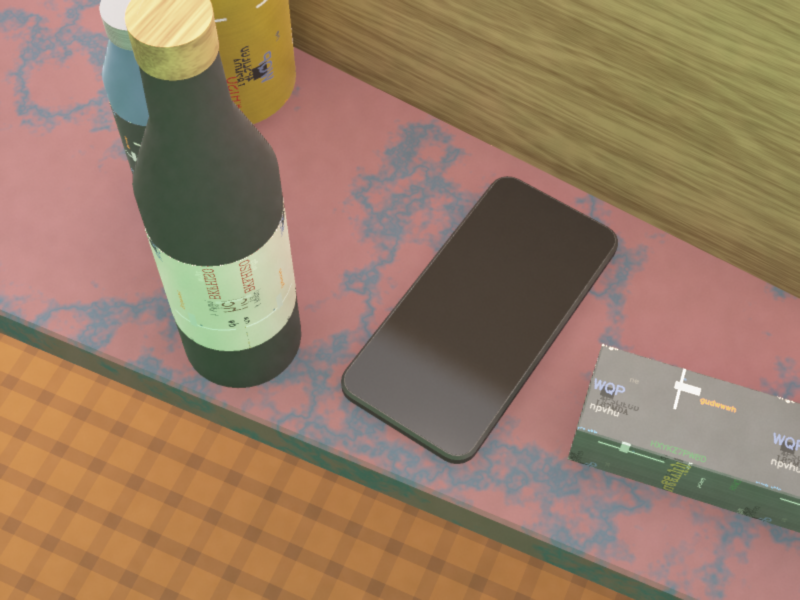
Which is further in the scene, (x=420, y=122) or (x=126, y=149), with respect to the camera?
(x=420, y=122)

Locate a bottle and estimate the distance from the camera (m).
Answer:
(211, 202), 0.463 m

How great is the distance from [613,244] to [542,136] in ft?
0.228

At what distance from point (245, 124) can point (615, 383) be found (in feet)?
0.699

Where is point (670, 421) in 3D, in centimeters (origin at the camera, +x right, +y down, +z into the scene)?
(12.4, 5.6, 54.4)

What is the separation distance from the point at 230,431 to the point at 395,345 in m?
0.754

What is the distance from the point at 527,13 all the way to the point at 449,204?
121 mm

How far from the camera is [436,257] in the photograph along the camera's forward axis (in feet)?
2.040

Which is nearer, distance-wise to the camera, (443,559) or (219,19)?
(219,19)

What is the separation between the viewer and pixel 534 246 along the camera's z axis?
62.5 centimetres

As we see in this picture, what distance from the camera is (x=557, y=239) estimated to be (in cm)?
62.8

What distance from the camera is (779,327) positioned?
2.005 ft

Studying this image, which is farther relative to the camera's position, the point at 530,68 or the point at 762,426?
the point at 530,68

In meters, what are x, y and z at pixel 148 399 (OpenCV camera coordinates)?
(-0.282, 0.112, 1.335)

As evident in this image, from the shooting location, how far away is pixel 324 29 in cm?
67.4

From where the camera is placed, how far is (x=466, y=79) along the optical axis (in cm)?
63.6

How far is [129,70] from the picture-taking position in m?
0.545

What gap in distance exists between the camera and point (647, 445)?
53.8cm
